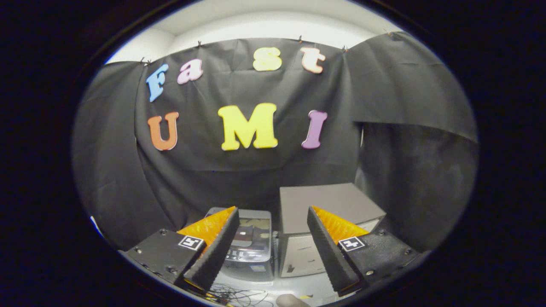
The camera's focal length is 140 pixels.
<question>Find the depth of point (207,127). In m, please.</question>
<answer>approx. 0.563m</answer>
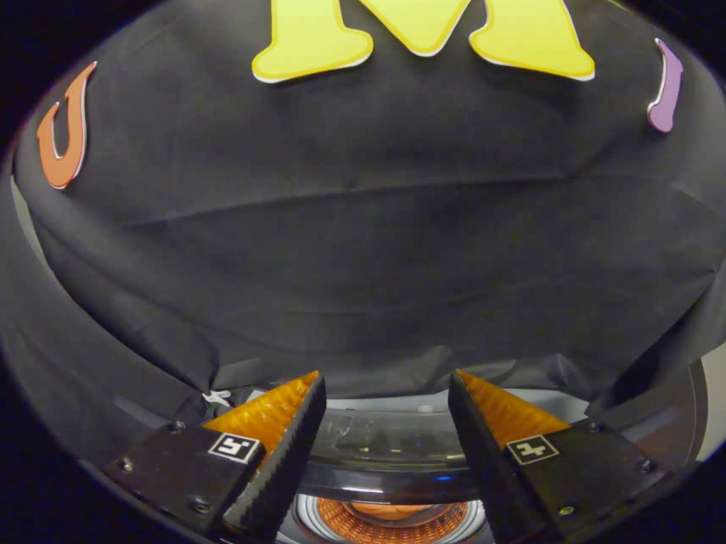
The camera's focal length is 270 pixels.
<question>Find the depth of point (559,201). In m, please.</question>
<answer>approx. 0.336m</answer>
